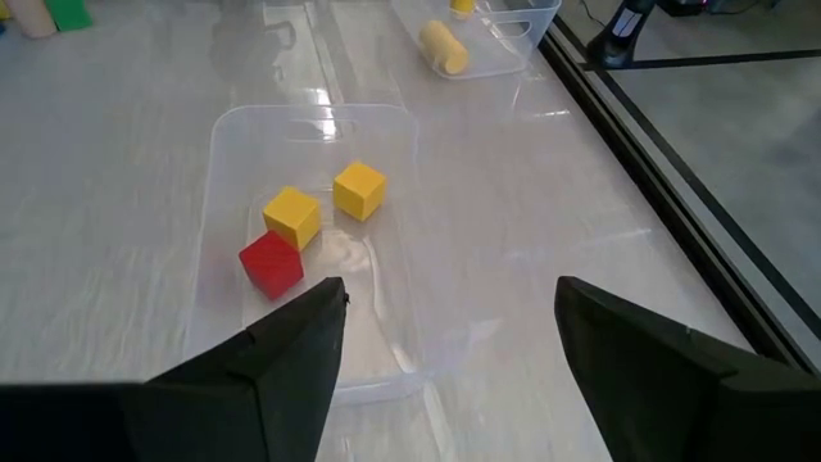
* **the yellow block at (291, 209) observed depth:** 30.0 centimeters.
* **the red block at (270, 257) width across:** 3.5 centimeters.
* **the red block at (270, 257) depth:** 27.5 centimeters.
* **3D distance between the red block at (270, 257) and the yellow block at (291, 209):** 4.2 centimeters.
